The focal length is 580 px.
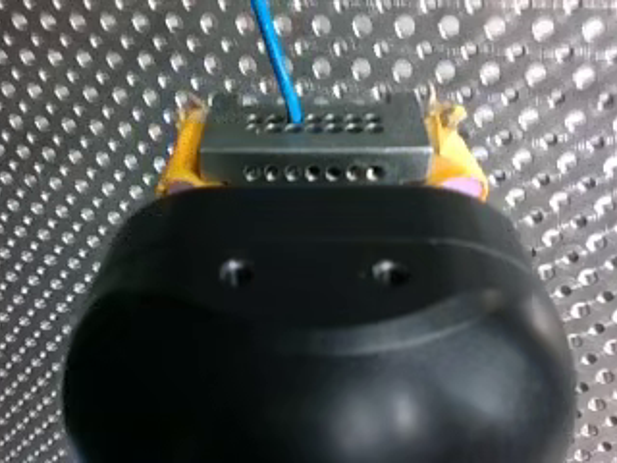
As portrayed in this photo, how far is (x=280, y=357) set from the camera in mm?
67

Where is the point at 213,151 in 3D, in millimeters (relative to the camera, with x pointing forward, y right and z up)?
(116, -19, 16)

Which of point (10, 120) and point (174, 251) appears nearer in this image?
point (174, 251)

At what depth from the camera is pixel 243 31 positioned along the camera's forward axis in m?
0.300

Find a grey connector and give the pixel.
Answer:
(315, 145)

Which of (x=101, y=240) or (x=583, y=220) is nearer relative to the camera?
(x=583, y=220)

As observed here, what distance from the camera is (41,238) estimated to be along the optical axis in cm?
40.4

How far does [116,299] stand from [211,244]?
0.015 meters

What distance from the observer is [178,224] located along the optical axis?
3.37 inches

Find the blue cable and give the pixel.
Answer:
[274,58]

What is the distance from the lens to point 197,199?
0.091m

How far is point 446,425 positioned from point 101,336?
4.5 cm

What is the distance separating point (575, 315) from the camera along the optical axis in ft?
1.018

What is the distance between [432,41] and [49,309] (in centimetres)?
33.4

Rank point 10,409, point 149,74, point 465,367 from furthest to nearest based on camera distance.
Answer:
1. point 10,409
2. point 149,74
3. point 465,367

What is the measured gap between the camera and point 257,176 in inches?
4.68

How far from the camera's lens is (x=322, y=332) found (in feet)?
0.224

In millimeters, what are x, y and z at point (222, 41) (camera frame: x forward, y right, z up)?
(305, -45, 100)
